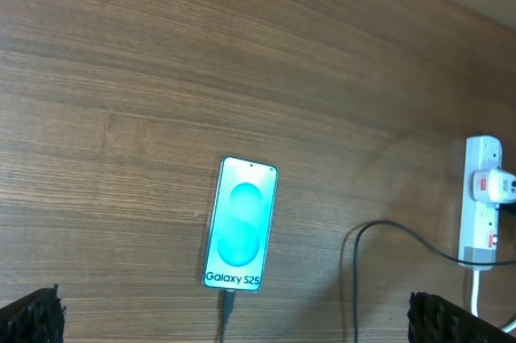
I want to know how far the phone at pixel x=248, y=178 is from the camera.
0.425 m, roughly.
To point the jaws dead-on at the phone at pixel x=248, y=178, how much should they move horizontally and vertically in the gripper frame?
Move the gripper 0.006 m to the right and 0.113 m down.
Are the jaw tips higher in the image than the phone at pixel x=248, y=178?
No.
